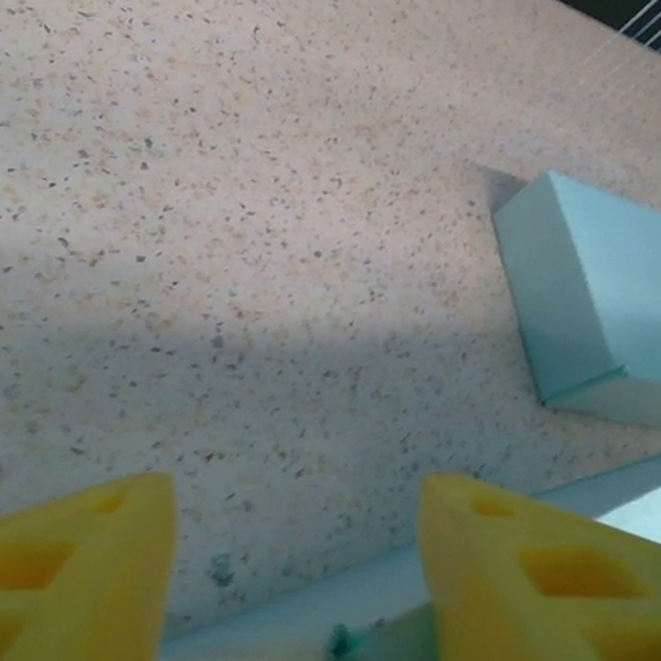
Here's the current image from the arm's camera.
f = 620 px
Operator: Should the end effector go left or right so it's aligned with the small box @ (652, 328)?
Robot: The lateral correction needed for the small box is to the right.
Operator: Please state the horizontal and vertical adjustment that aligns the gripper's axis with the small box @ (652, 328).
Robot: The sideways and vertical offset from the gripper's axis to the small box @ (652, 328) is 15.6 centimeters to the right and 6.6 centimeters down.
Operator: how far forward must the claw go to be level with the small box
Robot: The forward offset of the small box from the gripper's fingertips along the gripper's axis is 16.3 centimeters.
